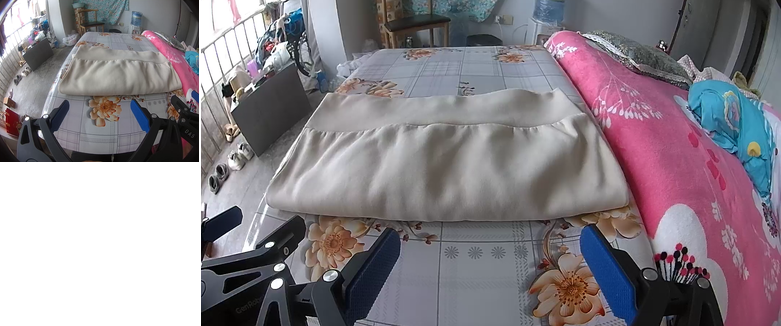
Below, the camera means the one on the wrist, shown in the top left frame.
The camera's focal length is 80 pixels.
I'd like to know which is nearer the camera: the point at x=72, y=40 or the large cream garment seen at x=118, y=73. the large cream garment seen at x=118, y=73
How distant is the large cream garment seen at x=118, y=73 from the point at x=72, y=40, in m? 1.492 m
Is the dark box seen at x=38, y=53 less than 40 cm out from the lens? no
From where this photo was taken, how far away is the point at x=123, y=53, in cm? 30.5 cm
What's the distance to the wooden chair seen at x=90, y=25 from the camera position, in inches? 43.1 in
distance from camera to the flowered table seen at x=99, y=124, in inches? 7.0 in
